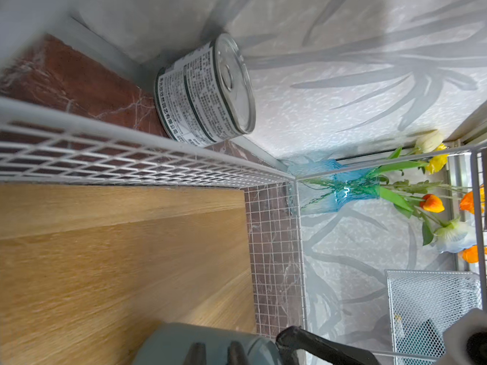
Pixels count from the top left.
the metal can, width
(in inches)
3.5 inches.

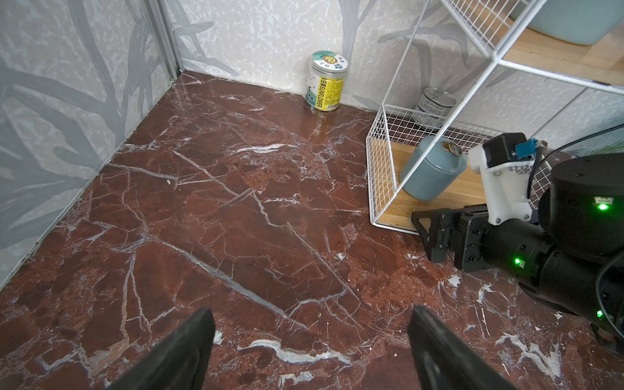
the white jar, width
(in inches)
2.9 inches.

